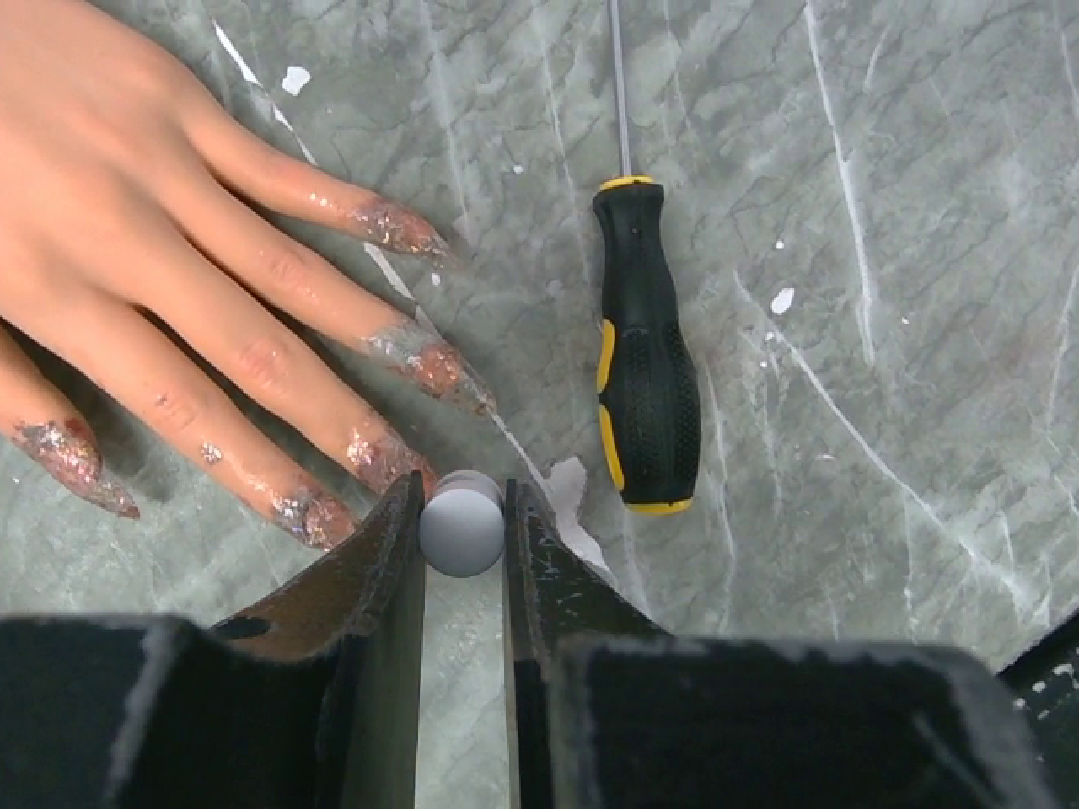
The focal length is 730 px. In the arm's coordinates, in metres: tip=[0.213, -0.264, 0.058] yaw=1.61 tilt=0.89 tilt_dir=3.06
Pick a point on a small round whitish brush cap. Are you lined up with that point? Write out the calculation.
Small round whitish brush cap: at (461, 521)
Where the gripper would land, going straight down: (453, 472)
Error right in the image ≈ -0.005 m
Error up in the image ≈ 0.000 m
Image right, in the arm's axes = (cos(yaw), sin(yaw)) = (cos(1.61), sin(1.61)) = (-0.039, 0.999)
Image up, in the arm's axes = (-sin(yaw), cos(yaw)) = (-0.999, -0.039)
Move = error right × image right + error up × image up = -0.005 × (-0.039, 0.999) + 0.000 × (-0.999, -0.039) = (0.000, -0.005) m
New position = tip + move = (0.213, -0.264) + (0.000, -0.005) = (0.213, -0.269) m
Distance to move = √(0.000² + (-0.005)²) = 0.005 m
Lined up (within 0.02 m)? 0.005 < 0.02, so yes
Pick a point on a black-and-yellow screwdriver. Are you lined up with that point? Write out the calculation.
Black-and-yellow screwdriver: at (649, 420)
Where the gripper would land, going straight down: (453, 472)
Error right in the image ≈ 0.046 m
Error up in the image ≈ 0.015 m
Image right, in the arm's axes = (cos(yaw), sin(yaw)) = (cos(1.61), sin(1.61)) = (-0.039, 0.999)
Image up, in the arm's axes = (-sin(yaw), cos(yaw)) = (-0.999, -0.039)
Move = error right × image right + error up × image up = 0.046 × (-0.039, 0.999) + 0.015 × (-0.999, -0.039) = (-0.017, 0.045) m
New position = tip + move = (0.213, -0.264) + (-0.017, 0.045) = (0.196, -0.219) m
Distance to move = √((-0.017)² + 0.045²) = 0.048 m
Lined up (within 0.02 m)? 0.048 ≥ 0.02, so no
